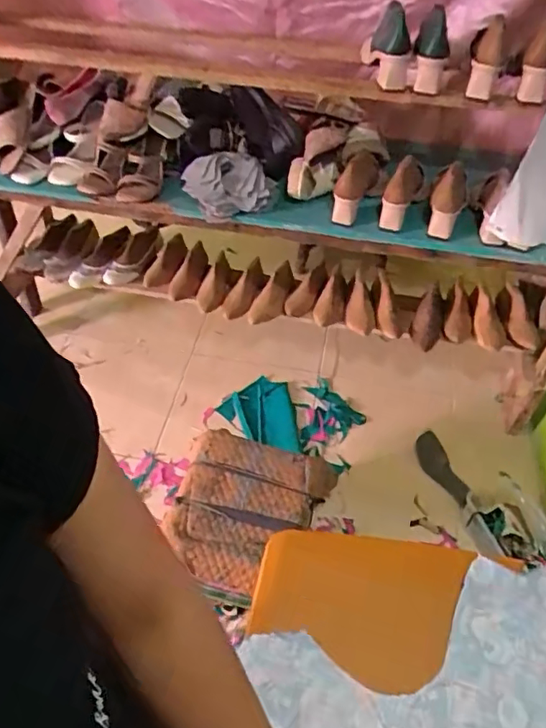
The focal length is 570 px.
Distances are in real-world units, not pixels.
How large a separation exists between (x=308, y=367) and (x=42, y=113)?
101.9 cm

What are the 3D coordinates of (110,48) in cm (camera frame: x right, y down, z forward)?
(-39.7, -77.4, 140.4)

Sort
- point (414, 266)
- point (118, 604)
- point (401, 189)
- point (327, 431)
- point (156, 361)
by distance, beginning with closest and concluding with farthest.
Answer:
point (118, 604) < point (401, 189) < point (327, 431) < point (156, 361) < point (414, 266)

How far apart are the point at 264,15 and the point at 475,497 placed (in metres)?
1.30

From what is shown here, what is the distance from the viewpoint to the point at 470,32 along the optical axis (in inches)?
53.25

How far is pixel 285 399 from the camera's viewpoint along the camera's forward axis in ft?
5.60

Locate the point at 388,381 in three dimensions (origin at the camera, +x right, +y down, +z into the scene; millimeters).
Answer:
(366, 56, 1819)

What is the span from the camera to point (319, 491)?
4.156 feet

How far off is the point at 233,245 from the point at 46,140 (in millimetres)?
823

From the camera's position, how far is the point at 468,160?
1.45 m

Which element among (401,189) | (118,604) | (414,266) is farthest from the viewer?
(414,266)

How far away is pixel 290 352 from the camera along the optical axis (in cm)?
187.8

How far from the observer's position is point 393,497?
4.847 ft

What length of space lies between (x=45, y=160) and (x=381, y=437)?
44.25 inches

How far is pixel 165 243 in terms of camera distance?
180.5 cm

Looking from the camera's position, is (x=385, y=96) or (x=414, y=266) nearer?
(x=385, y=96)

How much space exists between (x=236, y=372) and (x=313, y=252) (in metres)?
0.74

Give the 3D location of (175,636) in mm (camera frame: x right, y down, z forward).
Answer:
(-62, 173, 364)

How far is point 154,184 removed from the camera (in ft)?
4.28

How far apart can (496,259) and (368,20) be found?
1.931ft

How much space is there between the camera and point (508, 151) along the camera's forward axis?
142.2cm

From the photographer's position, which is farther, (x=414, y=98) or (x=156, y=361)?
(x=156, y=361)

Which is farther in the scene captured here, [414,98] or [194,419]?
[194,419]
